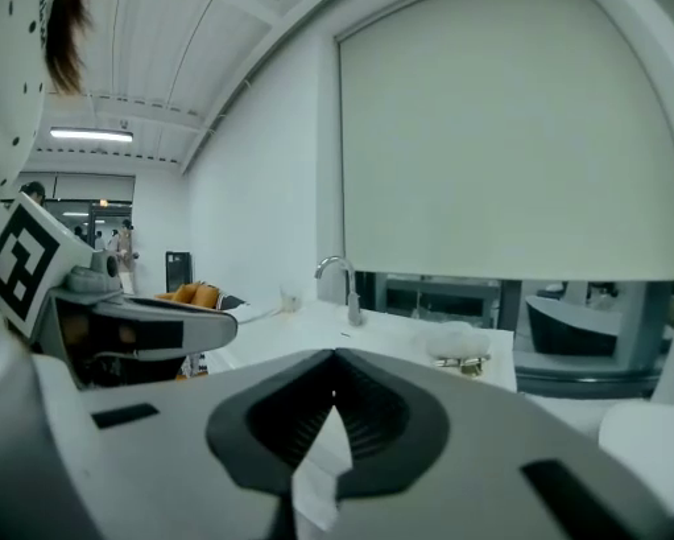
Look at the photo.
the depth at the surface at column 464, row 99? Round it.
About 21 inches
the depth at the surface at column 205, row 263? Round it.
About 90 inches
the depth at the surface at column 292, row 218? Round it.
About 40 inches
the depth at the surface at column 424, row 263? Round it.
About 30 inches
